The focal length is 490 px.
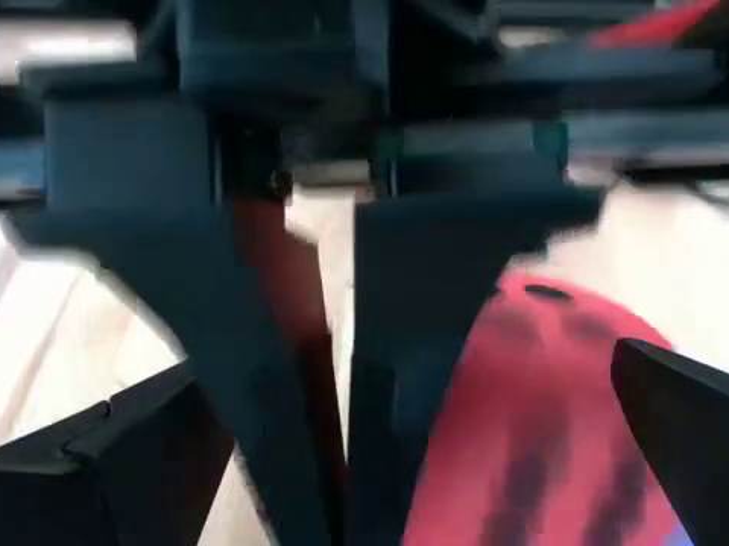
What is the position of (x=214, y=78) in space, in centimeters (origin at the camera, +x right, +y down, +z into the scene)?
(-1.8, -2.4, 6.1)

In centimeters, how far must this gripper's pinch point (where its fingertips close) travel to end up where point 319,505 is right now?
4.1

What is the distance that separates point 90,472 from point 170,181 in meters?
0.04

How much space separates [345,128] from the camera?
72mm

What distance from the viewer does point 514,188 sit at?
0.07m

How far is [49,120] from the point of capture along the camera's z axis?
0.07 meters

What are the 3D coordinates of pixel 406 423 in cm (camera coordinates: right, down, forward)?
(0.7, 2.4, 7.7)

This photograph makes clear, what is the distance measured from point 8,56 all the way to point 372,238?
60.8 centimetres

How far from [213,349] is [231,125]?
3.2 centimetres

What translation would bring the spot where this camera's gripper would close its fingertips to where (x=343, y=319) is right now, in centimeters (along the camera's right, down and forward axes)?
(-2.9, 1.1, 21.4)

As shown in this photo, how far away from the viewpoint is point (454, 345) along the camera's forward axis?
71 mm

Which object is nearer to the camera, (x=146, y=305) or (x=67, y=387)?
(x=146, y=305)

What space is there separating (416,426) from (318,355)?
0.89 inches

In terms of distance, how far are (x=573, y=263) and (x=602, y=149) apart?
28.9 cm

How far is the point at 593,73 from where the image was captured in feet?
0.23

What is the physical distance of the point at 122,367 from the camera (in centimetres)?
31.4

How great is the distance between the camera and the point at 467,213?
0.06m

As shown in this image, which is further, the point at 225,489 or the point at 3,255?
the point at 3,255

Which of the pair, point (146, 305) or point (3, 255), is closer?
point (146, 305)

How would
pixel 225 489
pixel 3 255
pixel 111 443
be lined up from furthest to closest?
1. pixel 3 255
2. pixel 225 489
3. pixel 111 443

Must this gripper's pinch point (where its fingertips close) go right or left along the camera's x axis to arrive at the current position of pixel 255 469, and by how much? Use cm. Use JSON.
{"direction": "left", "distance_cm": 3.3}

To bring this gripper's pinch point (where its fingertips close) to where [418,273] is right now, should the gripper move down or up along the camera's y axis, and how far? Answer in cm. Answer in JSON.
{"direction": "up", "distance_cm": 1.9}

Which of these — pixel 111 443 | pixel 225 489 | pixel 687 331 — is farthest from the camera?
pixel 687 331

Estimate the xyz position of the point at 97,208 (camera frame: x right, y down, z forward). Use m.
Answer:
(-0.036, -0.009, 0.068)

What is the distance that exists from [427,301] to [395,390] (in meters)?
0.02

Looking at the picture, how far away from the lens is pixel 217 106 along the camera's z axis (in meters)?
0.07

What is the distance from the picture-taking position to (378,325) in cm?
7.0
